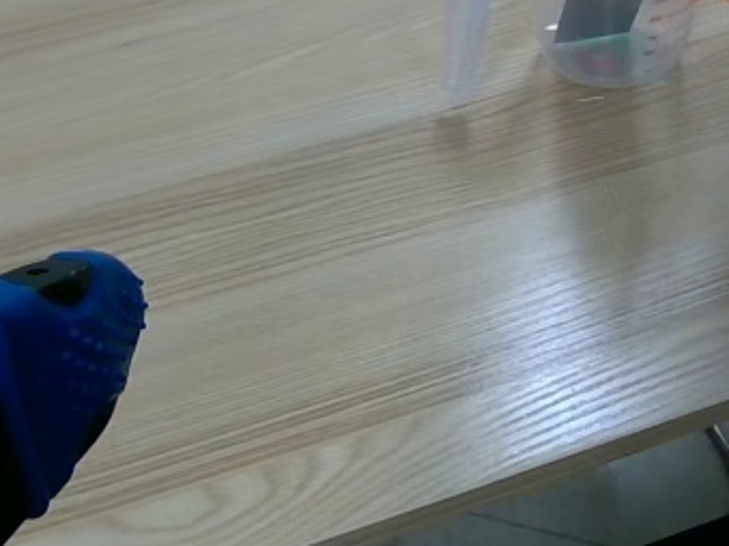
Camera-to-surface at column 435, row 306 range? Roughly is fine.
about 14 inches

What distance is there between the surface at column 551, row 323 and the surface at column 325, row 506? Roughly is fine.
about 4 inches

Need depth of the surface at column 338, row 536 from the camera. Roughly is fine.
about 11 inches

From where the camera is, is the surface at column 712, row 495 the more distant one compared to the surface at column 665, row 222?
yes

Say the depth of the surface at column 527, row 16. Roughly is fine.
about 19 inches

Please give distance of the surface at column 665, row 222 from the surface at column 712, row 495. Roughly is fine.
about 31 inches

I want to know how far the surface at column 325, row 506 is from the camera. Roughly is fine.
about 12 inches

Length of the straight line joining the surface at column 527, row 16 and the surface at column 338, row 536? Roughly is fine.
about 12 inches

